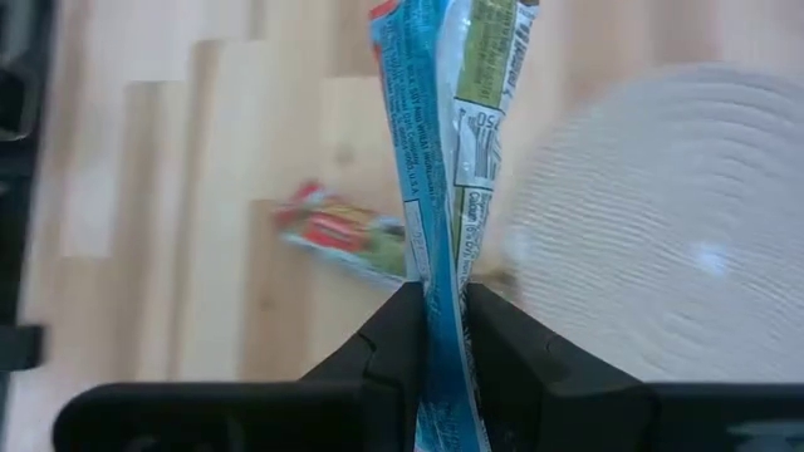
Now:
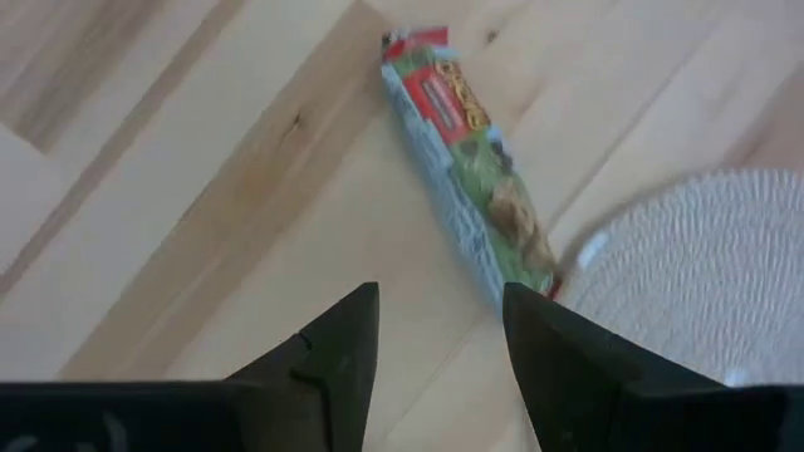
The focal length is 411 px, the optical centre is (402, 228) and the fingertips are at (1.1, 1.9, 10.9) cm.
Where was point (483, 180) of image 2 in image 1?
[393, 254]
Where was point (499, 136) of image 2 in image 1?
[388, 219]
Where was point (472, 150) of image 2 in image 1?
[375, 244]
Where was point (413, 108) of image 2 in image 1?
[320, 247]
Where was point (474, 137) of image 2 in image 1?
[370, 235]
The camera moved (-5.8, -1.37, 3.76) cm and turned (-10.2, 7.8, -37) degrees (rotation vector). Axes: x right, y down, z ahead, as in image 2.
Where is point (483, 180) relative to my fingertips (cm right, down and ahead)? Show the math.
Same point in image 1: (393, 254)
Lens distortion: small
Without the rotation = (393, 254) rotated by (10.2, -7.8, 37) degrees = (349, 157)
Shift in x = 349 − 483 = -134 px
Pixels from centre = 349 − 402 = -53 px
Depth = (focal length × move right − pixels from centre × move ahead) ÷ shift = (411 × (-5.8) − (-53) × 3.76) ÷ (-134) = (-2383.8 − (-199.28)) ÷ (-134) = -2184.52 ÷ (-134) = 16.3 cm
Right of the camera = (x − centre x) × depth ÷ focal length = (483 − 402) × 16.3 ÷ 411 = 3.2 cm
Down from the camera = (y − centre y) × depth ÷ focal length = (180 − 228) × 16.3 ÷ 411 = -1.9 cm
Offset = (right, down, depth) − fingertips = (3.2, -1.9, 16.3) − (1.1, 1.9, 10.9) = (2.1, -3.8, 5.4) cm
Between the fingers? no
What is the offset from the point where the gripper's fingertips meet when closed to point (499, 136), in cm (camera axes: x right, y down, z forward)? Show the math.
Same point in image 1: (388, 219)
Lens distortion: small
Without the rotation = (388, 219) rotated by (10.2, -7.8, 37) degrees = (366, 124)
Shift in x = 366 − 499 = -133 px
Pixels from centre = 366 − 402 = -36 px
Depth = (focal length × move right − pixels from centre × move ahead) ÷ shift = (411 × (-5.8) − (-36) × 3.76) ÷ (-133) = (-2383.8 − (-135.36)) ÷ (-133) = -2248.44 ÷ (-133) = 16.9 cm
Right of the camera = (x − centre x) × depth ÷ focal length = (499 − 402) × 16.9 ÷ 411 = 4.0 cm
Down from the camera = (y − centre y) × depth ÷ focal length = (136 − 228) × 16.9 ÷ 411 = -3.8 cm
Offset = (right, down, depth) − fingertips = (4.0, -3.8, 16.9) − (1.1, 1.9, 10.9) = (2.9, -5.7, 6.0) cm
Between the fingers? no
